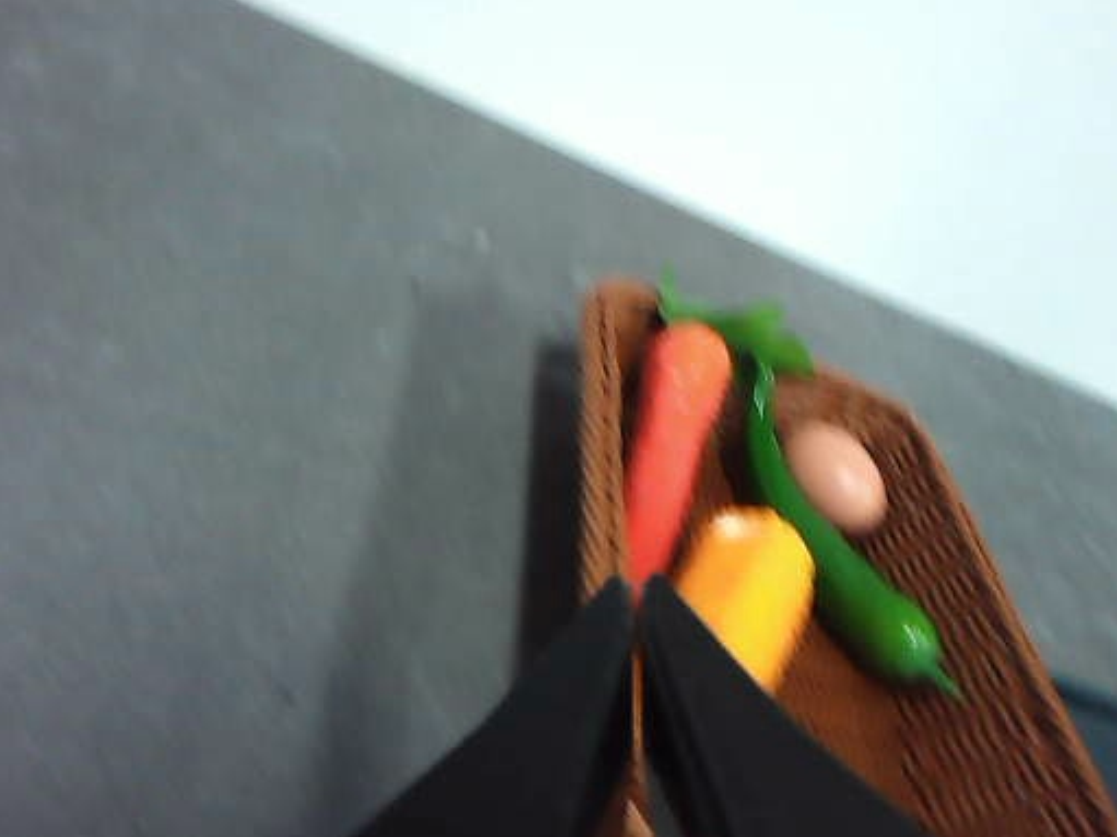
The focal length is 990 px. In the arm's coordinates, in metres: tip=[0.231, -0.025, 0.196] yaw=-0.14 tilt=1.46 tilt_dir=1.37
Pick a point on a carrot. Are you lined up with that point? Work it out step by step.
Carrot: at (674, 446)
Going straight down, the gripper lands: below the picture
Gap right in the picture ~ 0.075 m
Gap up in the picture ~ 0.248 m
Picture right, in the arm's axes = (cos(yaw), sin(yaw)) = (cos(-0.14), sin(-0.14)) = (0.990, -0.140)
Picture up, in the arm's axes = (-sin(yaw), cos(yaw)) = (0.140, 0.990)
Move = gap right * picture right + gap up * picture up = 0.075 * (0.990, -0.140) + 0.248 * (0.140, 0.990) = (0.109, 0.235) m
Goal = tip + move = (0.231, -0.025) + (0.109, 0.235) = (0.340, 0.210) m
Distance to move = sqrt(0.109**2 + 0.235**2) = 0.259 m
Lined up (within 0.02 m)? 0.259 >= 0.02, so no
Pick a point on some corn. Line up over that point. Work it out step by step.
Corn: at (744, 591)
Going straight down, the gripper lands: below the picture
Gap right in the picture ~ 0.097 m
Gap up in the picture ~ 0.169 m
Picture right, in the arm's axes = (cos(yaw), sin(yaw)) = (cos(-0.14), sin(-0.14)) = (0.990, -0.140)
Picture up, in the arm's axes = (-sin(yaw), cos(yaw)) = (0.140, 0.990)
Move = gap right * picture right + gap up * picture up = 0.097 * (0.990, -0.140) + 0.169 * (0.140, 0.990) = (0.120, 0.154) m
Goal = tip + move = (0.231, -0.025) + (0.120, 0.154) = (0.351, 0.129) m
Distance to move = sqrt(0.120**2 + 0.154**2) = 0.195 m
Lined up already (within 0.02 m)? 0.195 >= 0.02, so no
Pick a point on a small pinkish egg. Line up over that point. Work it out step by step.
Small pinkish egg: at (838, 475)
Going straight down, the gripper lands: below the picture
Gap right in the picture ~ 0.166 m
Gap up in the picture ~ 0.292 m
Picture right, in the arm's axes = (cos(yaw), sin(yaw)) = (cos(-0.14), sin(-0.14)) = (0.990, -0.140)
Picture up, in the arm's axes = (-sin(yaw), cos(yaw)) = (0.140, 0.990)
Move = gap right * picture right + gap up * picture up = 0.166 * (0.990, -0.140) + 0.292 * (0.140, 0.990) = (0.205, 0.266) m
Goal = tip + move = (0.231, -0.025) + (0.205, 0.266) = (0.436, 0.241) m
Distance to move = sqrt(0.205**2 + 0.266**2) = 0.336 m
Lined up already (within 0.02 m)? 0.336 >= 0.02, so no
